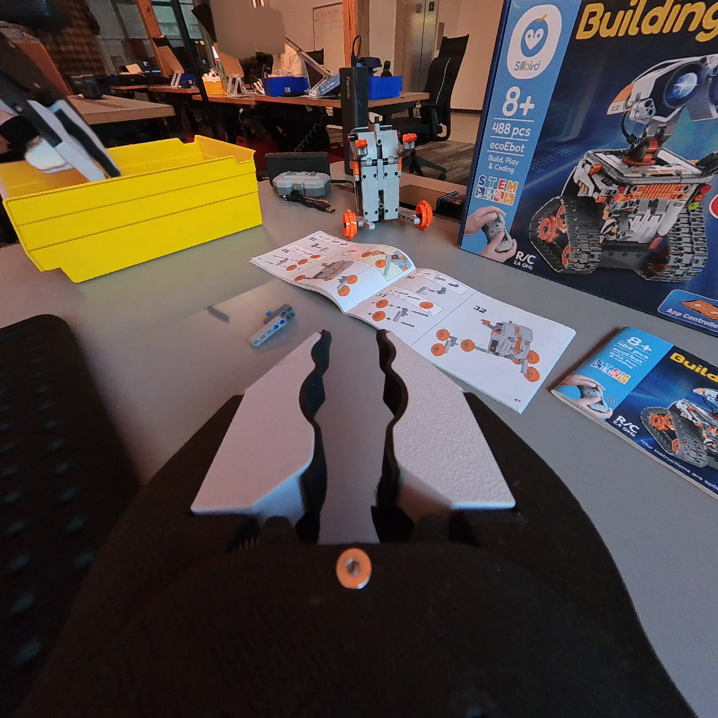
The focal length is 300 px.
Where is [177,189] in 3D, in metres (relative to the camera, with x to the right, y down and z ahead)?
(-0.234, -0.218, 0.387)

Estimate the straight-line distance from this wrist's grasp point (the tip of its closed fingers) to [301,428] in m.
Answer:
0.08

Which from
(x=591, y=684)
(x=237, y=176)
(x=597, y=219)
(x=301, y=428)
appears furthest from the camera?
(x=237, y=176)

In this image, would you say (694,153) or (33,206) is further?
(33,206)

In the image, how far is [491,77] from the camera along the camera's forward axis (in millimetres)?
293

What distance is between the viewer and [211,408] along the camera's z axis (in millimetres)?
234

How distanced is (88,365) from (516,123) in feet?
1.52

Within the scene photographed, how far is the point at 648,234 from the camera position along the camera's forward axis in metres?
0.27

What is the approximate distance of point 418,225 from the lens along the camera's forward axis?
1.522ft

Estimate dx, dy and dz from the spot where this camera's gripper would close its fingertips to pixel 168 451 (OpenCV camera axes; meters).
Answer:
(-0.130, 0.077, 0.055)

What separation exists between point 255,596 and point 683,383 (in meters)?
0.32

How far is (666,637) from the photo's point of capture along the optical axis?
0.13m

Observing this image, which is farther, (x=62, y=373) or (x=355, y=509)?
(x=62, y=373)

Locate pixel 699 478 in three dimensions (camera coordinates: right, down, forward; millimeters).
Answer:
(204, 72, 181)

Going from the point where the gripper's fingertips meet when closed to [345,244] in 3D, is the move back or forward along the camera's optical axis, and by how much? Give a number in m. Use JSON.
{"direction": "forward", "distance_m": 0.275}

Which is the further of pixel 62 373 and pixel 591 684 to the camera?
pixel 62 373

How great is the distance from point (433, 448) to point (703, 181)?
327 millimetres

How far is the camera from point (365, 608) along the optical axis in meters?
0.05

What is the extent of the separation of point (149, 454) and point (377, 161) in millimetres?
441

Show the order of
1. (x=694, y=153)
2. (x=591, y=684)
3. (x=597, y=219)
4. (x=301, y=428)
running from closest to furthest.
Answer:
1. (x=591, y=684)
2. (x=301, y=428)
3. (x=694, y=153)
4. (x=597, y=219)

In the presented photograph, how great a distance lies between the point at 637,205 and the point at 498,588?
35.1 cm

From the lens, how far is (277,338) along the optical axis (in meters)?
0.29

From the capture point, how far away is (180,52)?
12.089 ft

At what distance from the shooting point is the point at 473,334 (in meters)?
0.28

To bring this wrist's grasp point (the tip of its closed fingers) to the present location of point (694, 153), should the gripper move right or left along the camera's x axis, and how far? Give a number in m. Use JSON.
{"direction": "right", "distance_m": 0.253}

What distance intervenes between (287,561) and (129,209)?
1.526 ft

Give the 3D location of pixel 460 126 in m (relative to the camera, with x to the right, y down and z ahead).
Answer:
(1.563, -3.558, 4.619)
